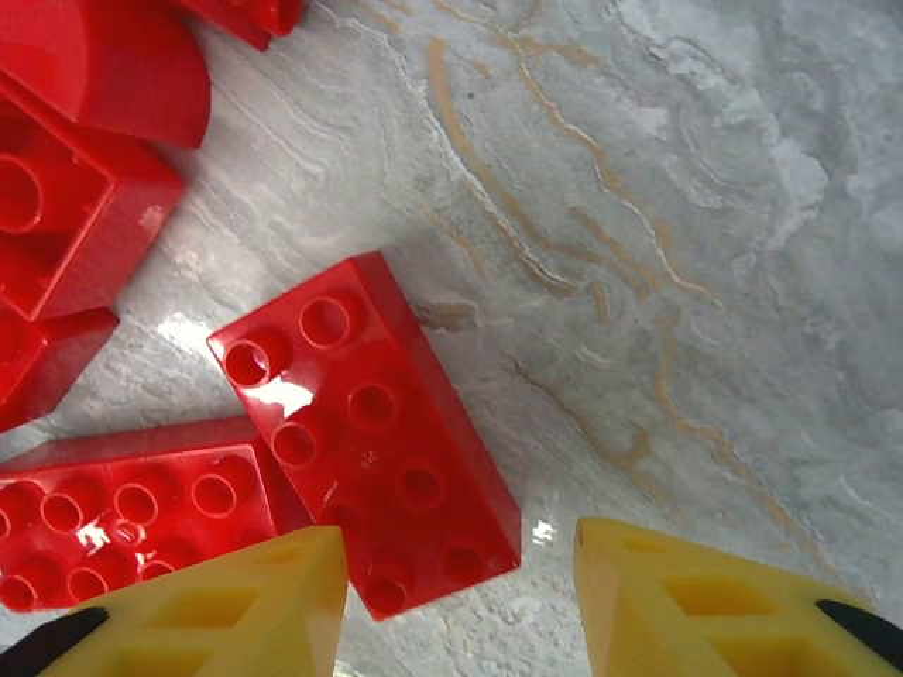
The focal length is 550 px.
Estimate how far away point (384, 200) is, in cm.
10.7
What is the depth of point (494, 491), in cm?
10.6
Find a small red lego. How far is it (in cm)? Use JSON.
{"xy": [333, 370], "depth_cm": 9.6}
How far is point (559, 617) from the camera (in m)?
0.122
